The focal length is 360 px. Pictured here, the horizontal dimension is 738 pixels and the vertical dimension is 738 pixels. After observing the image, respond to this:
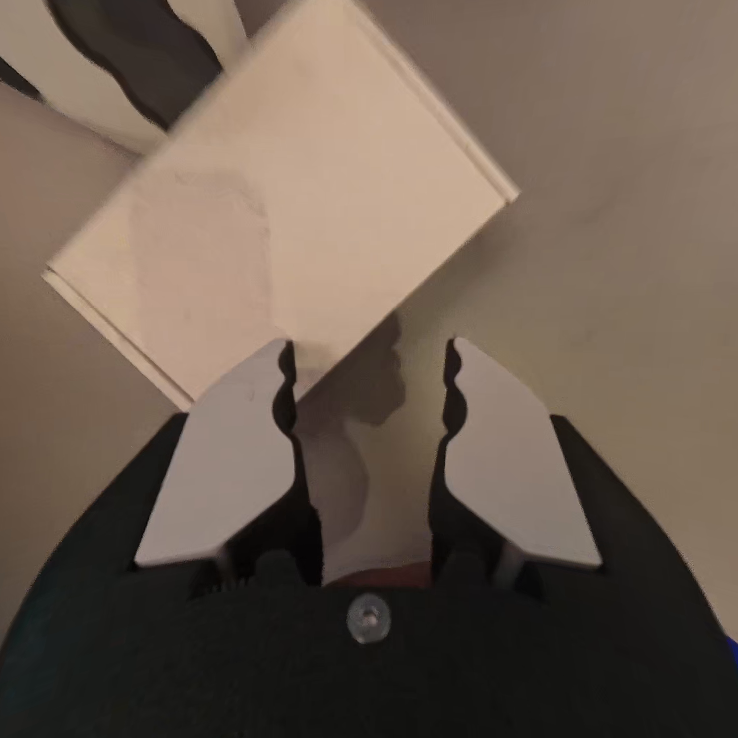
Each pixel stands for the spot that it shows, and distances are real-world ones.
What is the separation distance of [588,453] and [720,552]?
0.237 meters

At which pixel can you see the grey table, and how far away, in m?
(617, 126), 0.184 m

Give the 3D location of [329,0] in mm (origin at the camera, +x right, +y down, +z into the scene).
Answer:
(-14, -131, 128)

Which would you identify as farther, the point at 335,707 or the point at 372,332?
the point at 372,332

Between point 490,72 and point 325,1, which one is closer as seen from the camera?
point 325,1

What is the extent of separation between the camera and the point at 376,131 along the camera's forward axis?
0.134 meters

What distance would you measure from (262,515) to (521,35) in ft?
0.795

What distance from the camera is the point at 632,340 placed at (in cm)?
19.9

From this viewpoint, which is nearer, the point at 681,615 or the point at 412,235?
the point at 681,615

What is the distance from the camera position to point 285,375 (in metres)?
0.105

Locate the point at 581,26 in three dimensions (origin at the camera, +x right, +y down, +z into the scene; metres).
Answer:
(0.106, -0.170, 0.177)

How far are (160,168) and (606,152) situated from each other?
211mm

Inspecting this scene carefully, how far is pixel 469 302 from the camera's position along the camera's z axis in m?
0.196

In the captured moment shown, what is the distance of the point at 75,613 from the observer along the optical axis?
53 mm

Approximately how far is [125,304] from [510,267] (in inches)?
7.14

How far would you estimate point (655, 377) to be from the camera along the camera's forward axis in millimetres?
202

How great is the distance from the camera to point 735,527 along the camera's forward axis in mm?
216

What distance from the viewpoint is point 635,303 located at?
0.644 feet
